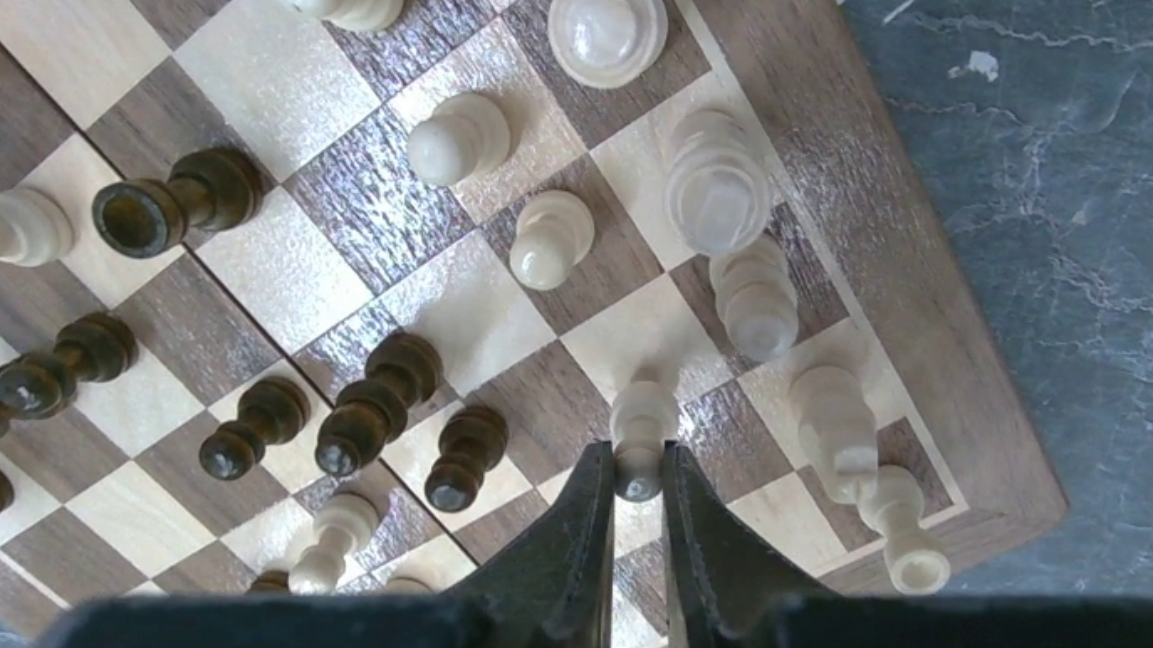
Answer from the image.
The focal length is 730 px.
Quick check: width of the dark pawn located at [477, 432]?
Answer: 0.5 inches
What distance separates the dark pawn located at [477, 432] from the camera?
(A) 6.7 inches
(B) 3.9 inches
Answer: A
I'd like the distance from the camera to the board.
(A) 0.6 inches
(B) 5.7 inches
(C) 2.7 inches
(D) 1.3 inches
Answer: B
